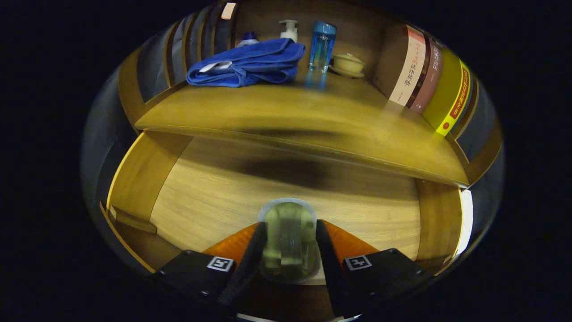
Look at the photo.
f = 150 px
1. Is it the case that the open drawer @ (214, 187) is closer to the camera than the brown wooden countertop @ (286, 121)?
No
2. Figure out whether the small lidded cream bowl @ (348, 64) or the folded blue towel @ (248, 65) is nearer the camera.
The folded blue towel
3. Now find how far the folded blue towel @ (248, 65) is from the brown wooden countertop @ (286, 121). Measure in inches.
4.9 in
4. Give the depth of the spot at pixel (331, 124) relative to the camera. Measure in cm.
12.8 cm
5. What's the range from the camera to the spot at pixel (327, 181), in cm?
21.7 cm
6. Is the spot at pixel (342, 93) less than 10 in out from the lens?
Yes
